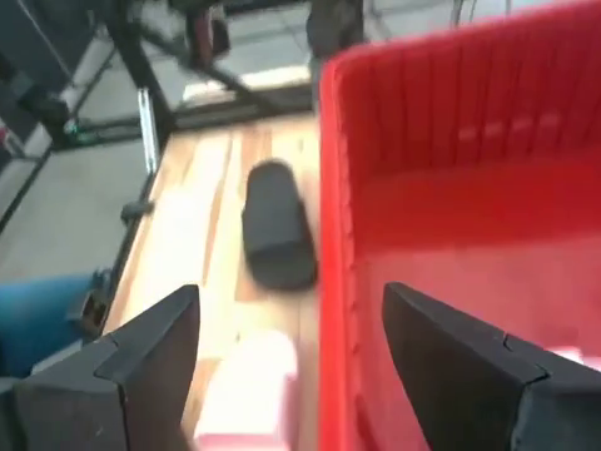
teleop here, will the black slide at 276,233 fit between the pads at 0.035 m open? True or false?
false
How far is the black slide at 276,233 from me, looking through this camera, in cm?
53.1 cm
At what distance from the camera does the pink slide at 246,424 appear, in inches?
15.2 in
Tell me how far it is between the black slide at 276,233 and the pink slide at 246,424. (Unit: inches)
9.2 in
